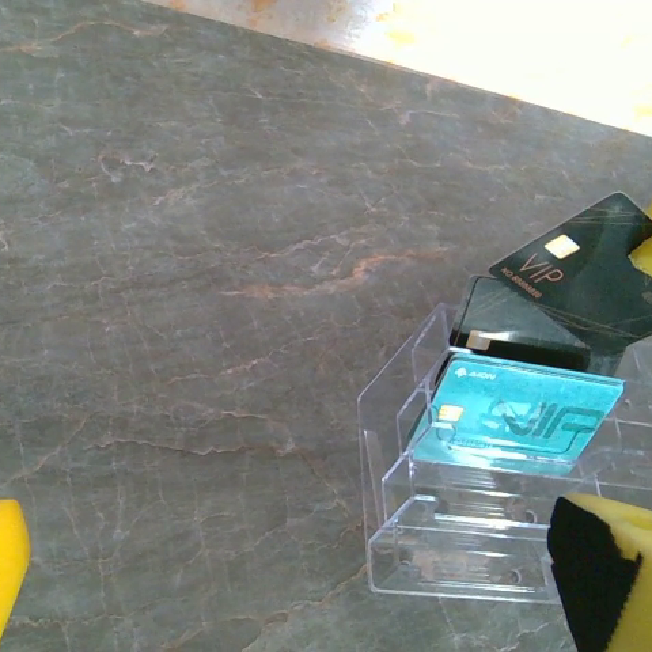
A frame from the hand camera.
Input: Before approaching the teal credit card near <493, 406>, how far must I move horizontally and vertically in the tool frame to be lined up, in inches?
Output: You'd move 3.6 in to the right and 2.4 in down.
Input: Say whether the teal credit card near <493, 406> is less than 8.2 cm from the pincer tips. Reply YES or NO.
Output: NO
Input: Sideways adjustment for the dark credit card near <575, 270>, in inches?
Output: About 4.5 in to the right.
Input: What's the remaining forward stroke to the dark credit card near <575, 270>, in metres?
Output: 0.131 m.
